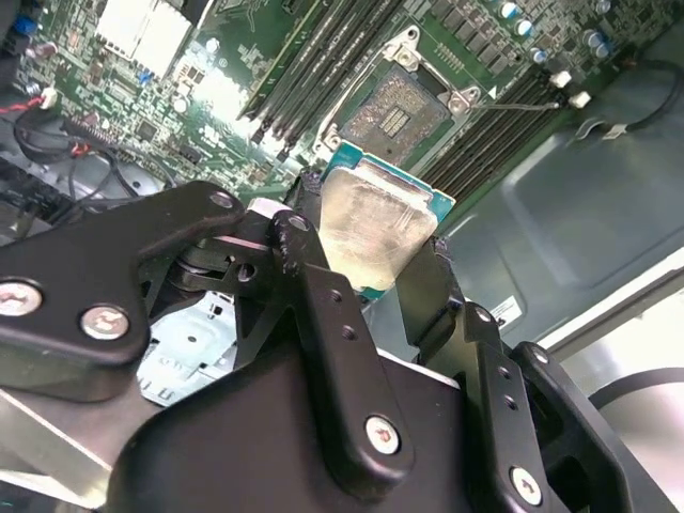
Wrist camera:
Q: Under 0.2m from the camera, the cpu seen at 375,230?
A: yes
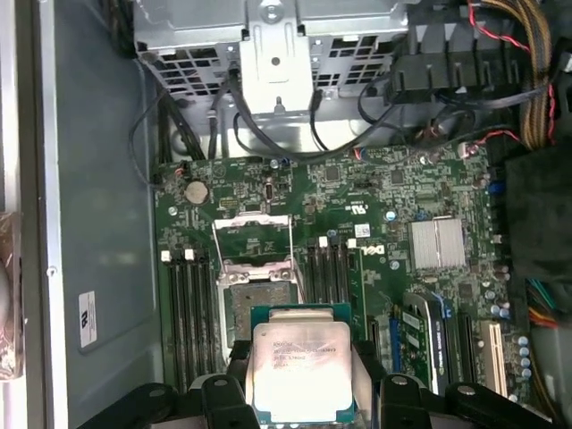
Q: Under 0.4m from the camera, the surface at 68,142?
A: yes
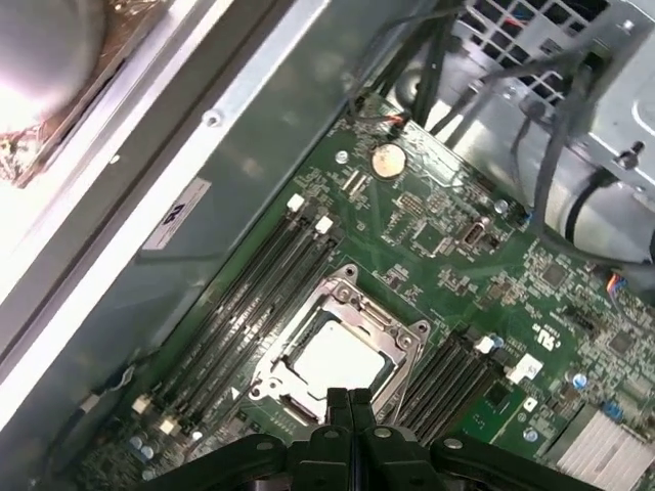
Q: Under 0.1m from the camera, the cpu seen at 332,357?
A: no
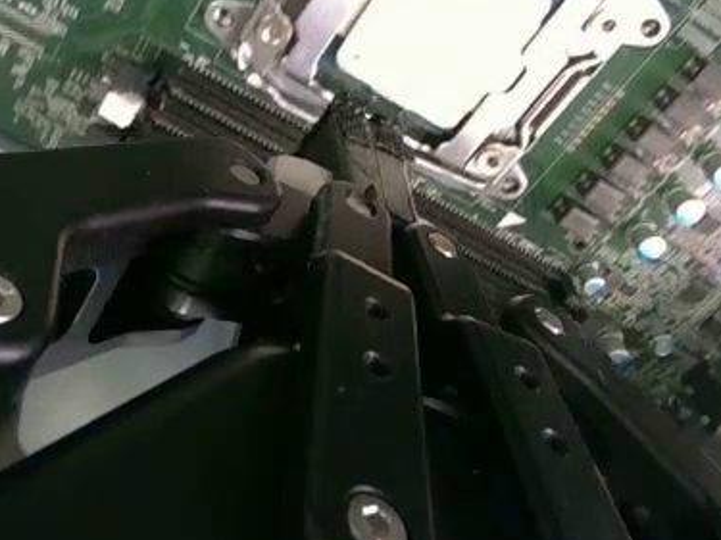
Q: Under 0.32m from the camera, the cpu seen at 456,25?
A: yes
